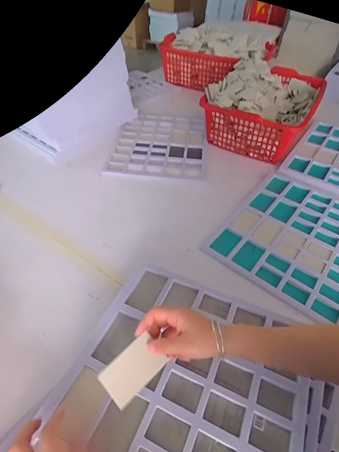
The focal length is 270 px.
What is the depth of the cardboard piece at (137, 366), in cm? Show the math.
Endpoints: (101, 385), (150, 336)
Real size: about 9.9 cm
Apparent size = sqrt((150 - 101)^2 + (385 - 336)^2) = 69 px
Depth = focal length * real size / apparent size = 270 * 9.9 / 69 = 38.7 cm
